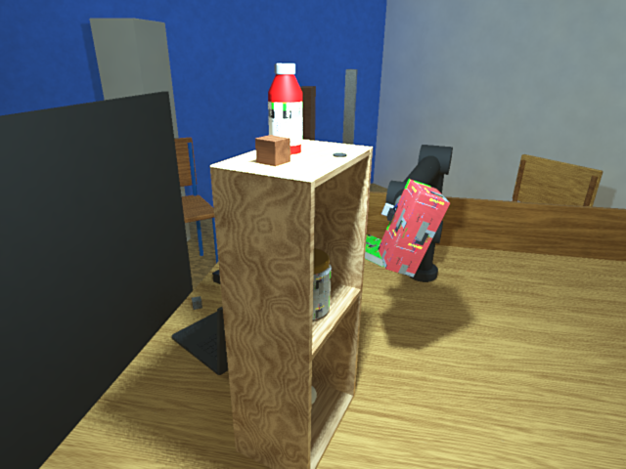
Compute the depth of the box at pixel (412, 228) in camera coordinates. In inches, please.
Around 31.4 inches.
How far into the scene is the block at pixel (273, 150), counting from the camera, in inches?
It's 21.8 inches away.
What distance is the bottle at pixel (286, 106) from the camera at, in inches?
Its depth is about 23.5 inches.
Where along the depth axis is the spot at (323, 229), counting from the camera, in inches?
Roughly 30.6 inches from the viewpoint.
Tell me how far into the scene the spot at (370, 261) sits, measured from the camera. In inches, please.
It's 59.5 inches away.
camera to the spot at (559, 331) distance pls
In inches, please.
Roughly 44.8 inches.
